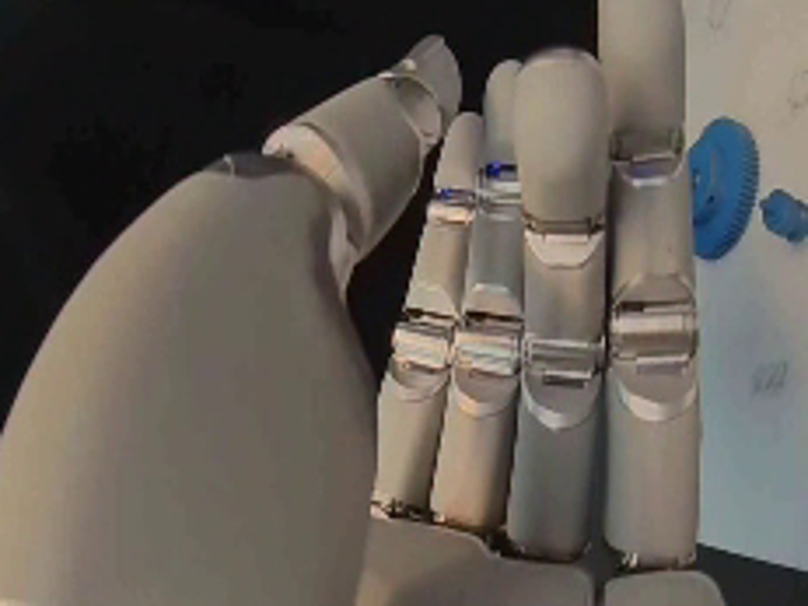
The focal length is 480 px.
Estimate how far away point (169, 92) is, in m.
0.726
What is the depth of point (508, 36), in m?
0.641
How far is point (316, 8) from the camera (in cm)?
70.8
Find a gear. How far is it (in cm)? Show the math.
Pixel: (722, 187)
Edges: (724, 120), (724, 253)
Size in pixels = 253 - 120 = 133 px
Actual size ~ 5.4 cm
Distance = focal length * actual size / size in pixels = 480 * 5.4 / 133 = 19.5 cm
